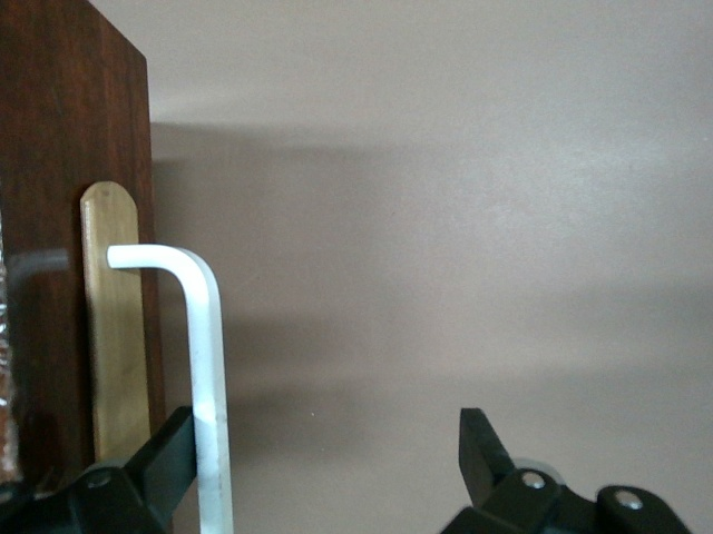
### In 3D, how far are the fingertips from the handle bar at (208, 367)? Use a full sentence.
The gap between the jaw tips and the handle bar at (208, 367) is about 5.6 centimetres.

